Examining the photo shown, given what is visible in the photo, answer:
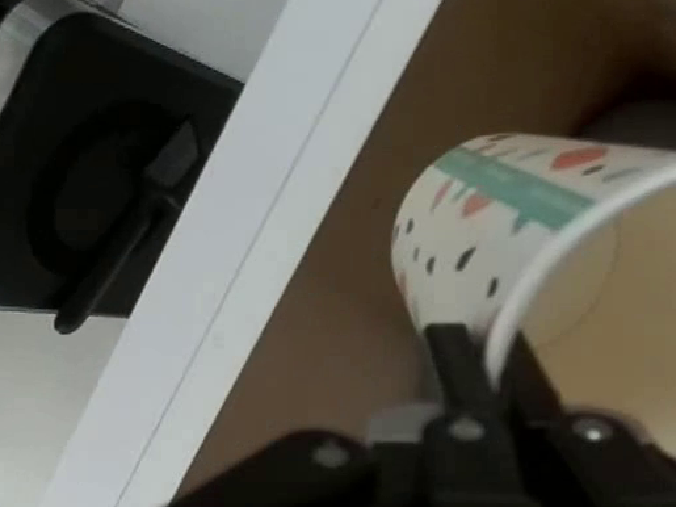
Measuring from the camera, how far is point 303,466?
115mm

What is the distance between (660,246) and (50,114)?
34.0 cm

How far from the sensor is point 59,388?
80.6cm

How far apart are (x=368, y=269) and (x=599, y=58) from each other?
15.7 cm

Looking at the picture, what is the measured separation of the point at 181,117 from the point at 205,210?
0.244 metres

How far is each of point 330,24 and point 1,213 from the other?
254 mm

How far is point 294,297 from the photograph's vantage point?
32.8cm

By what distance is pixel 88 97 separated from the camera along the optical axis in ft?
1.641

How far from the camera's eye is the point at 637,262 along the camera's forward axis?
25.0 centimetres

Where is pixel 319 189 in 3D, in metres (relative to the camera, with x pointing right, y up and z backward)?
(-0.006, 0.021, -0.315)

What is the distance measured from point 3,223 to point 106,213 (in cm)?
7.0

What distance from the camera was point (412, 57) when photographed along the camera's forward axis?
0.304 metres

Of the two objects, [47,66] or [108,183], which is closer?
[47,66]

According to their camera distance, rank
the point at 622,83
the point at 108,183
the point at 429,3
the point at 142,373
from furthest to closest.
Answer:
the point at 108,183 > the point at 622,83 > the point at 142,373 > the point at 429,3

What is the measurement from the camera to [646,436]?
129 mm

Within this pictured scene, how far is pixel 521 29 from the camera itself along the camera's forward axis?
1.169 feet

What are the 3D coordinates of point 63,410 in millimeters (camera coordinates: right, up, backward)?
(-232, -133, -801)

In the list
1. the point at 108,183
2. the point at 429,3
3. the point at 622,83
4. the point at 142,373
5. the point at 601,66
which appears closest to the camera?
the point at 429,3

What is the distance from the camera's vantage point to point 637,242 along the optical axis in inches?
9.83

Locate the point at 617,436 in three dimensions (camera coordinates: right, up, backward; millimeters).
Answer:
(36, -24, -127)

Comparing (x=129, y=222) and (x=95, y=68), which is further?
(x=129, y=222)

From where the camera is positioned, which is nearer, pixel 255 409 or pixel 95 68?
pixel 255 409

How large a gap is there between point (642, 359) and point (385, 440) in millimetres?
135
